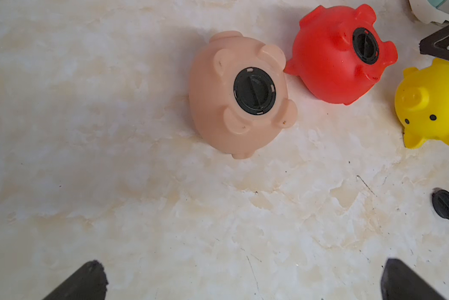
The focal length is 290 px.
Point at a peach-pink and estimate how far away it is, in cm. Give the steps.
Position in the image: (239, 95)
Edges: (190, 105), (285, 83)
Apparent size = √((285 − 190)² + (105 − 83)²) = 98 px
Physical size ≈ 9.5 cm
Distance from the camera = focal length × physical size ÷ apparent size = 290 × 9.5 ÷ 98 = 28.1 cm
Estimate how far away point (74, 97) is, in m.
0.31
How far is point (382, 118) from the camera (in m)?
0.43
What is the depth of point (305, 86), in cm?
41.1
